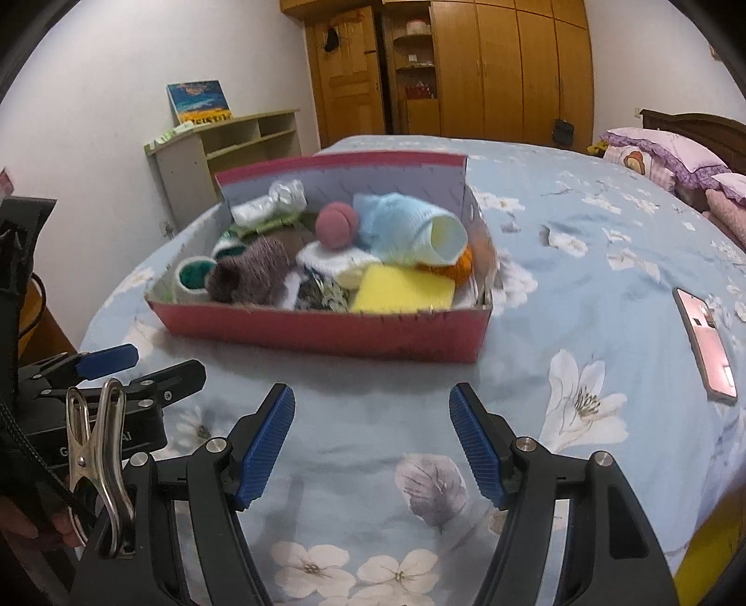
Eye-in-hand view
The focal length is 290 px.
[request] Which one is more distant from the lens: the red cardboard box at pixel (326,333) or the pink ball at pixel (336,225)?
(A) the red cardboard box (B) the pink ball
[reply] B
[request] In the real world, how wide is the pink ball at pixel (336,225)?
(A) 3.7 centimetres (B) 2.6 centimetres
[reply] A
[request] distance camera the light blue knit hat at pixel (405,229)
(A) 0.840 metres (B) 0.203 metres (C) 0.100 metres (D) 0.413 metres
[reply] B
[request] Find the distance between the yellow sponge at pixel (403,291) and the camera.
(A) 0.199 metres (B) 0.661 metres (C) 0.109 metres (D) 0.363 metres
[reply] A
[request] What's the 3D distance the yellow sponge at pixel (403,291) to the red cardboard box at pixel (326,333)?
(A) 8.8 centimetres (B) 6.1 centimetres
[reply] B
